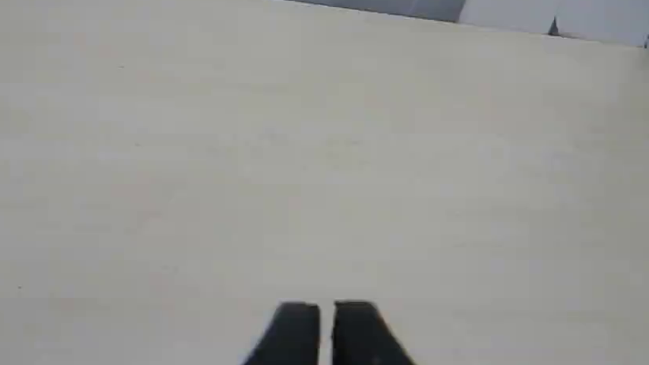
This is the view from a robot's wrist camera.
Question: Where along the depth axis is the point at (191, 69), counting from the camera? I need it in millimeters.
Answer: 534 millimeters

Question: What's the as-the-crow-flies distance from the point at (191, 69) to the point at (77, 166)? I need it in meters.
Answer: 0.150 meters

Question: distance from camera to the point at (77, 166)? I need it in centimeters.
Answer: 41.3 centimeters

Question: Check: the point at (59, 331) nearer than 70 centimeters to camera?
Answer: yep

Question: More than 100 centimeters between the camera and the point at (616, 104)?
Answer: nope

